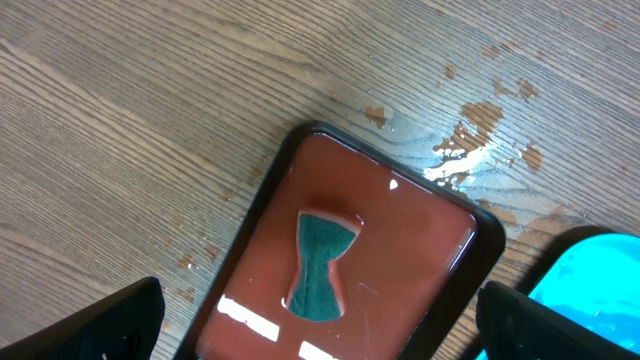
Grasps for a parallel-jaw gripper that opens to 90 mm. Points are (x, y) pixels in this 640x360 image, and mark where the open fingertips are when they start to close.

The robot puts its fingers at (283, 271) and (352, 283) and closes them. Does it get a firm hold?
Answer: Yes

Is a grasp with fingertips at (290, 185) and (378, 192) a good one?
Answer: No

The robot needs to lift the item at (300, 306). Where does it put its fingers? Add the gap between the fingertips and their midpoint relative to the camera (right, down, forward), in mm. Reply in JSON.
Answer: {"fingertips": [[286, 253], [352, 264]], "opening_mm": 59, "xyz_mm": [-2, 70, 291]}

